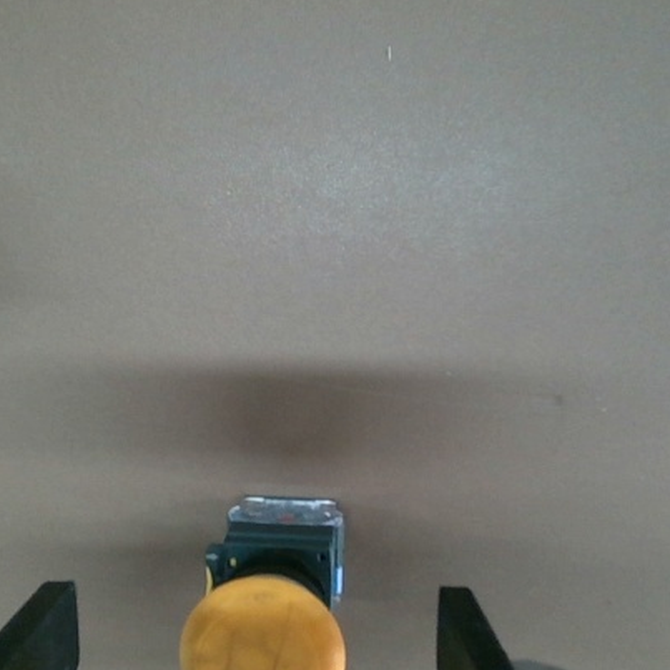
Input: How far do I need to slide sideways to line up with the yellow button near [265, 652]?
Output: 0.1cm right, more or less.
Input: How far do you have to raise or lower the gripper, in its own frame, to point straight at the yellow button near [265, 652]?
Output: Around 0.3cm down, I think.
